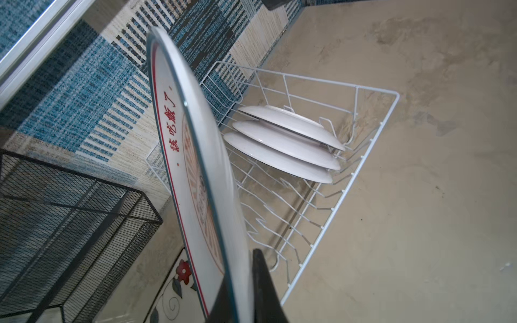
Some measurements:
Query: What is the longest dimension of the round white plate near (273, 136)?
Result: I make the round white plate near (273, 136) about 162 millimetres.
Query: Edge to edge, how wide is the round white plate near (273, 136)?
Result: I'd estimate 31 millimetres.
